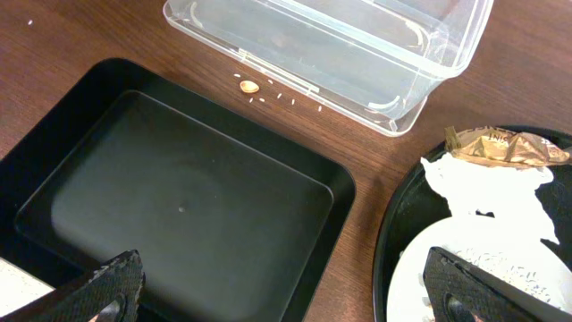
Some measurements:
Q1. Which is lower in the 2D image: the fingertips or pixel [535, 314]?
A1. Pixel [535, 314].

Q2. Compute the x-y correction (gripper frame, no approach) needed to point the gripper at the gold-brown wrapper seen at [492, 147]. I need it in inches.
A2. Right 7.4 inches / down 1.2 inches.

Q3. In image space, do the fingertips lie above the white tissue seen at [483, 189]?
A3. No.

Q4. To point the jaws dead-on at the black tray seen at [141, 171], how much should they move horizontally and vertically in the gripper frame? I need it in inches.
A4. Left 5.6 inches / down 2.3 inches.

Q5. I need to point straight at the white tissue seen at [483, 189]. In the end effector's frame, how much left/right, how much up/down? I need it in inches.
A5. Right 7.3 inches / down 2.8 inches.

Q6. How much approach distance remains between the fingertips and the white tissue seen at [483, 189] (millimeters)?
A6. ~163 millimeters.

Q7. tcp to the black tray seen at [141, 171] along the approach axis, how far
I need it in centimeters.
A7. ~17.7 centimeters.

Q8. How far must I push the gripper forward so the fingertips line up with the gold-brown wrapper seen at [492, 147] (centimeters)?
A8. ~17.2 centimeters.

